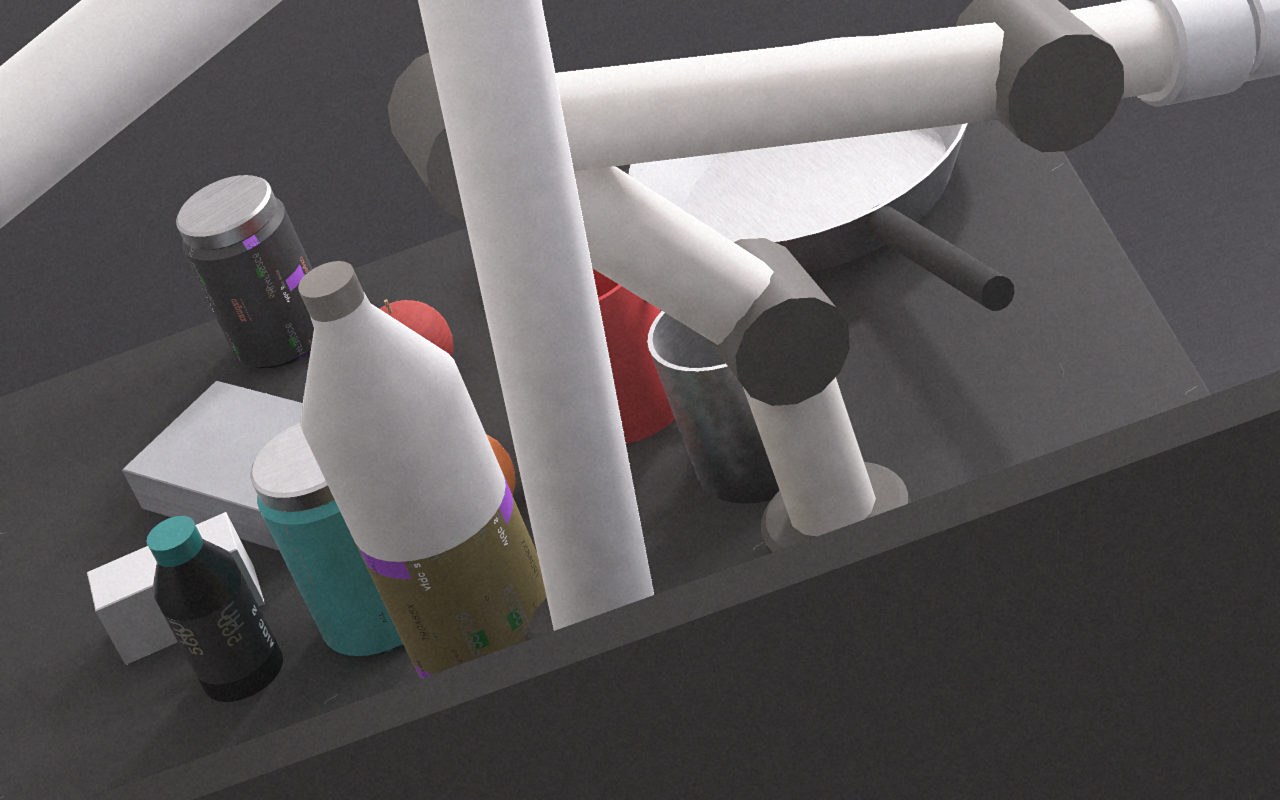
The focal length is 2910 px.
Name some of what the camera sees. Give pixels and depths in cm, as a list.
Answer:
- bottle [415, 479]: 150.9 cm

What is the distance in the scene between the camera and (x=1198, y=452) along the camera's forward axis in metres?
0.990

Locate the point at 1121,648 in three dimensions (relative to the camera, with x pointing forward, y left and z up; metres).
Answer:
(1.034, -0.171, -0.088)

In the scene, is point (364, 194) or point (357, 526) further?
point (364, 194)

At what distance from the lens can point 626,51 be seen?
4.061 meters

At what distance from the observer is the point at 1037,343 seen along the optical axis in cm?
178.2

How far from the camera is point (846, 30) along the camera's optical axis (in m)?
3.926

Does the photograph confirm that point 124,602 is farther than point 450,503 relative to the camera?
Yes

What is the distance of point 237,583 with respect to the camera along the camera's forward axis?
1.715 metres

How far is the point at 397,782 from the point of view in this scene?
1009mm

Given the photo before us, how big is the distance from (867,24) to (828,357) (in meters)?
2.415

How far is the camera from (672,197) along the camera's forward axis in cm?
200.9

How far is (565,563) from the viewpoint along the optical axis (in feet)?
4.697

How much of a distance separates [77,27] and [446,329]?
2.331 feet

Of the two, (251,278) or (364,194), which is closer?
(251,278)

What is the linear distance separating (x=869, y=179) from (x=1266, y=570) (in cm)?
97.1

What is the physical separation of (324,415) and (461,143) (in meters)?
0.243

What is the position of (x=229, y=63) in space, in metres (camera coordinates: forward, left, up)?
(4.396, 0.620, 0.509)
